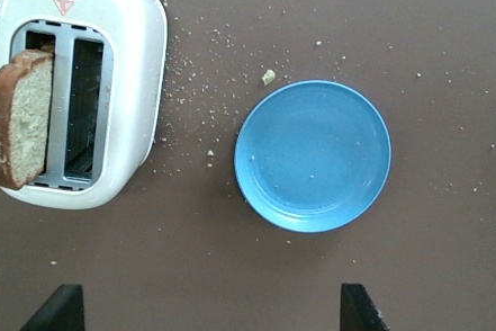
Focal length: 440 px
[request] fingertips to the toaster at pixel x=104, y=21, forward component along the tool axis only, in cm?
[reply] approximately 21.7 cm
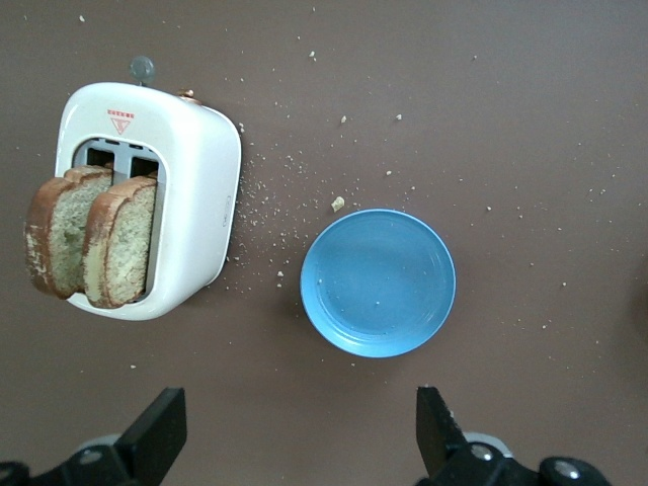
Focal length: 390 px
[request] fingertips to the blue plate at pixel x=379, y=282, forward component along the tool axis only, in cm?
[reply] approximately 35.6 cm
